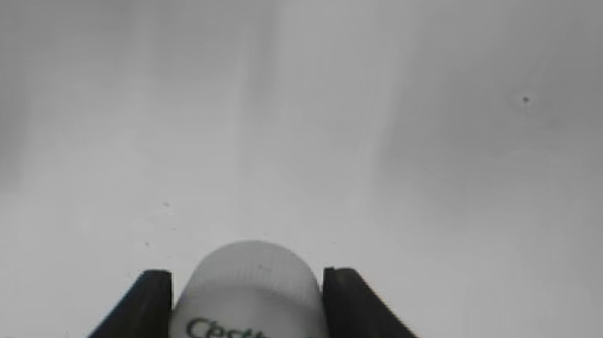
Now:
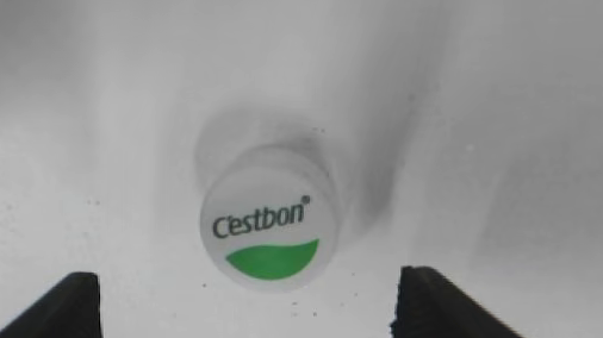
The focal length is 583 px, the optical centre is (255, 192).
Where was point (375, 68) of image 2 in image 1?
[268, 54]
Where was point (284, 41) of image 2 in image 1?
[195, 40]
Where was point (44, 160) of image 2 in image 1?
[21, 158]
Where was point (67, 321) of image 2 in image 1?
on the gripper
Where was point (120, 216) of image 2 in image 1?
[87, 198]
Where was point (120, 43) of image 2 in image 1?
[71, 56]
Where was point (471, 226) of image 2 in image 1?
[361, 172]
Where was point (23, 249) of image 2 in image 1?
[12, 236]
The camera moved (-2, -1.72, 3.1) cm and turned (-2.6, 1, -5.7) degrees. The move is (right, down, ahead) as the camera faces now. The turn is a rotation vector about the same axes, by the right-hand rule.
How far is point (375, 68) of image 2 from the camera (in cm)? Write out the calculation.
Same point in image 1: (268, 54)
Lens distortion: small
Corrected for the turn = (268, 54) rotated by (2.6, -1, 5.7) degrees = (273, 27)
Parallax in x = 273 - 375 = -102 px
Pixels from centre = 273 - 255 = 18 px
Depth = (focal length * move right - pixels from centre * move ahead) / parallax = (583 * (-2) - 18 * 3.1) / (-102) = (-1166 - 55.8) / (-102) = -1221.8 / (-102) = 12.0 cm
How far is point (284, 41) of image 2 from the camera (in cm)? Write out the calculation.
Same point in image 1: (195, 40)
Lens distortion: small
Corrected for the turn = (195, 40) rotated by (2.6, -1, 5.7) degrees = (201, 5)
Parallax in x = 201 - 284 = -83 px
Pixels from centre = 201 - 255 = -54 px
Depth = (focal length * move right - pixels from centre * move ahead) / parallax = (583 * (-2) - (-54) * 3.1) / (-83) = (-1166 - (-167.4)) / (-83) = -998.6 / (-83) = 12.0 cm
